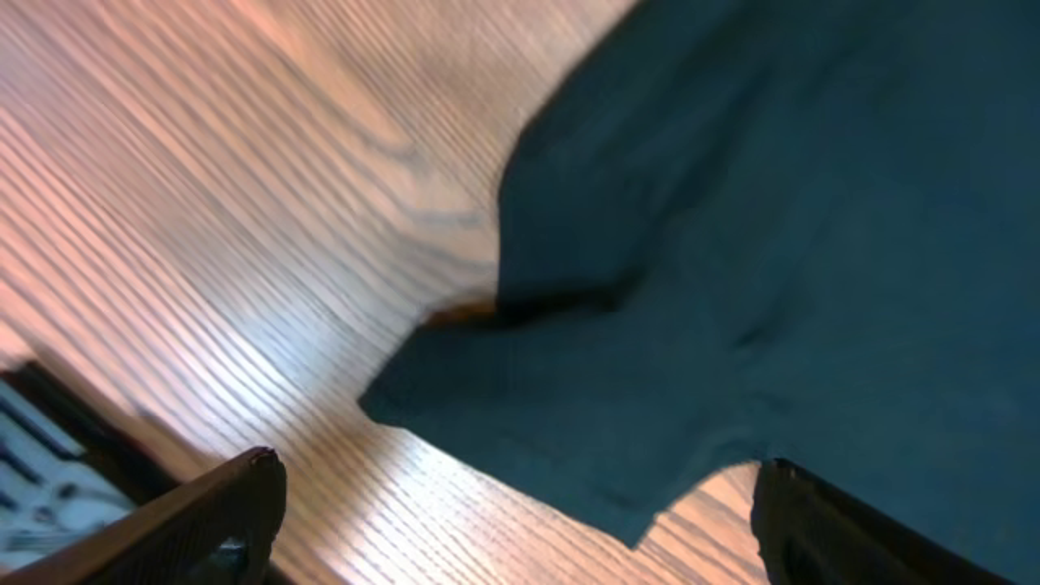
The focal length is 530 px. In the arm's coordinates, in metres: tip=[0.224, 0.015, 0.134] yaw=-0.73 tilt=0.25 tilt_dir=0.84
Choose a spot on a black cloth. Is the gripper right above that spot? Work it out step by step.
Black cloth: at (771, 202)
Going straight down, the gripper lands at: (520, 302)
Gap right in the picture: about 0.109 m
Gap up in the picture: about 0.046 m
Picture right, in the arm's axes = (cos(yaw), sin(yaw)) = (cos(-0.73), sin(-0.73)) = (0.745, -0.667)
Picture up, in the arm's axes = (-sin(yaw), cos(yaw)) = (0.667, 0.745)
Move = gap right * picture right + gap up * picture up = 0.109 * (0.745, -0.667) + 0.046 * (0.667, 0.745) = (0.112, -0.038) m
Target = tip + move = (0.224, 0.015) + (0.112, -0.038) = (0.336, -0.023) m
Length of the move = sqrt(0.112^2 + (-0.038)^2) = 0.118 m
Lined up (within 0.02 m)? 0.118 >= 0.02, so no
